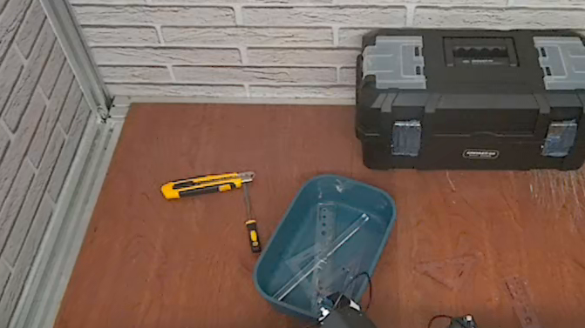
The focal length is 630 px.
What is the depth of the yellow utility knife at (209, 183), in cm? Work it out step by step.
Physical size: about 16.5 cm
Opposite edges: (161, 191), (257, 175)
Apparent size = sqrt((257 - 161)^2 + (191 - 175)^2) = 97 px
Distance = focal length * physical size / apparent size = 630 * 16.5 / 97 = 107.2 cm
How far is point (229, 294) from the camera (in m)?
0.974
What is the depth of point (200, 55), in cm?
118.5
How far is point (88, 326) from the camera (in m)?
0.940
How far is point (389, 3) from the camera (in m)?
1.100
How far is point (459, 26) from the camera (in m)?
1.134
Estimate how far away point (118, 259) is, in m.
1.014
